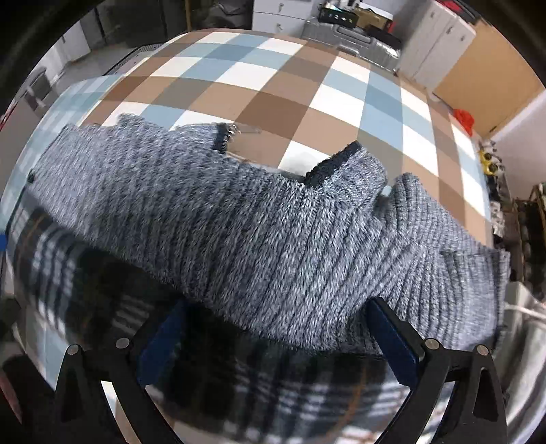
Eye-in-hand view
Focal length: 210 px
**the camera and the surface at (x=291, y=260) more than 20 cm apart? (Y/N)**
N.

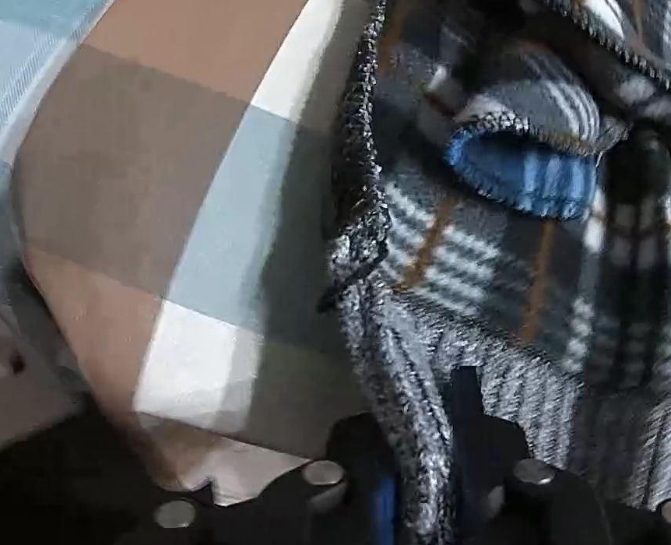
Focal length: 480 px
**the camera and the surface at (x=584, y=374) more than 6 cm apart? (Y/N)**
Y.

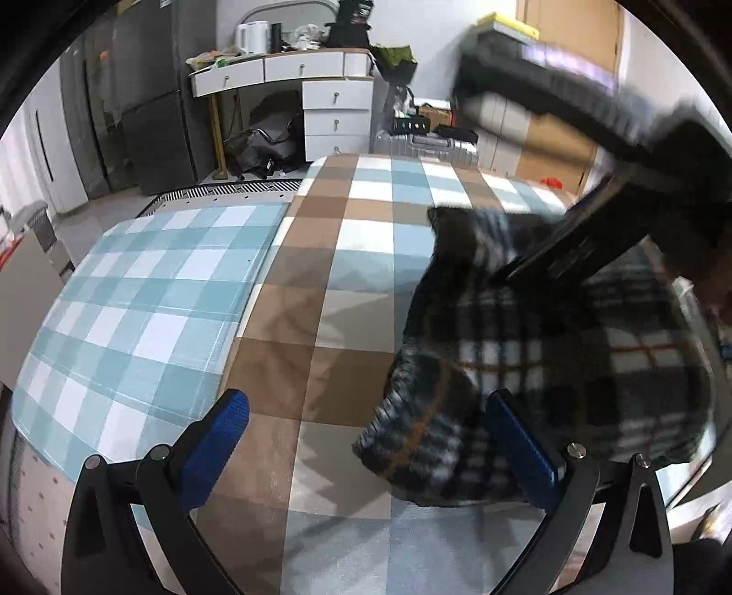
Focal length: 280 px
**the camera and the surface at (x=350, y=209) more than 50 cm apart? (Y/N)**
N.

